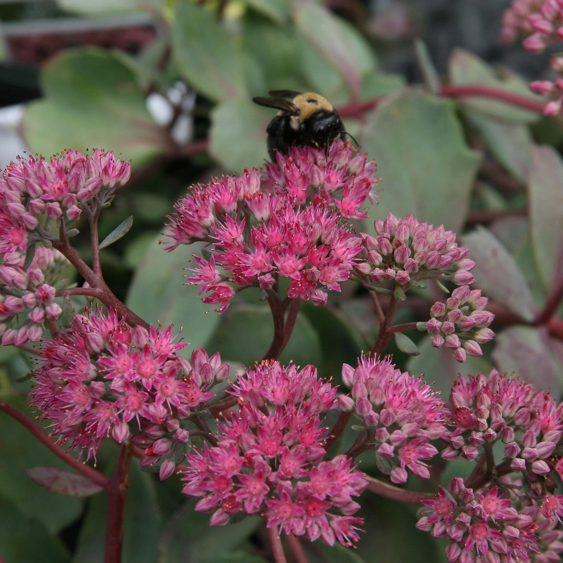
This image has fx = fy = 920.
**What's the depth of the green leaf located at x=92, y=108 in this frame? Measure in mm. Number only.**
312

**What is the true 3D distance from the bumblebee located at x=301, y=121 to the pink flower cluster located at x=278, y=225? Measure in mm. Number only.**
34

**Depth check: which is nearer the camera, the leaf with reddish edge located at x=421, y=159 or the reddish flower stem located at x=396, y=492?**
reddish flower stem

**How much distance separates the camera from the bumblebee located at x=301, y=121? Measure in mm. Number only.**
207

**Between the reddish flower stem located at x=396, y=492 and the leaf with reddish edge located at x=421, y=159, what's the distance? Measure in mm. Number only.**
109

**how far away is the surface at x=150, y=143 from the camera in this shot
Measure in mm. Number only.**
312

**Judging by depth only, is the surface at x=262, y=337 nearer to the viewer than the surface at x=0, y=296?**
No.

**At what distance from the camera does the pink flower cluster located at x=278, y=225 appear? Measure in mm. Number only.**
183

